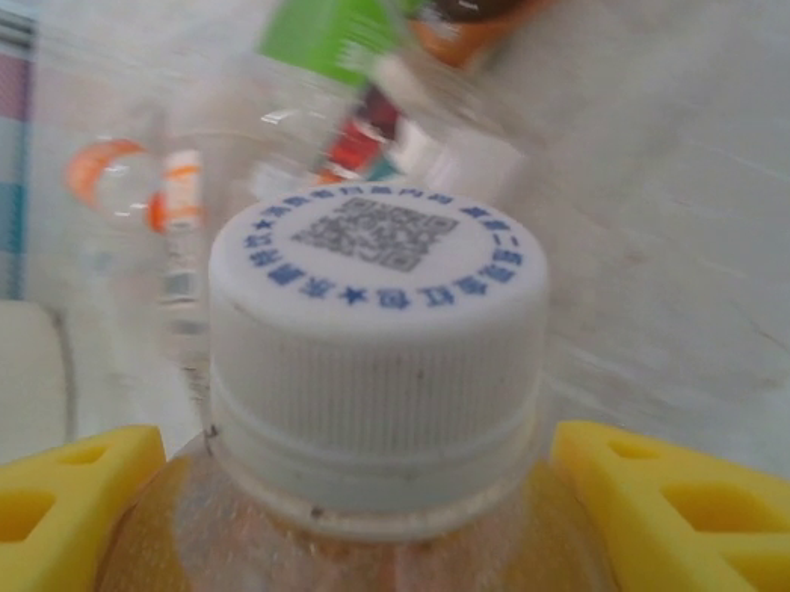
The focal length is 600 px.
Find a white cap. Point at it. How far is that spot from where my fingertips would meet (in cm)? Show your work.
Where the fingertips would meet: at (355, 455), depth ≈ 9.3 cm
White cap: at (378, 308), depth ≈ 5.9 cm
Ahead = object depth − fingertip depth = 5.9 − 9.3 = -3.4 cm
Right of the fingertips ≈ 0.2 cm
Down from the fingertips ≈ -2.7 cm
Total distance = √(ahead² + right² + down²) = √((-3.4)² + 0.2² + (-2.7)²) = 4.3 cm
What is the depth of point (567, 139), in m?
0.225
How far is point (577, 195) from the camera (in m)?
0.220
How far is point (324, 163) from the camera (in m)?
0.217
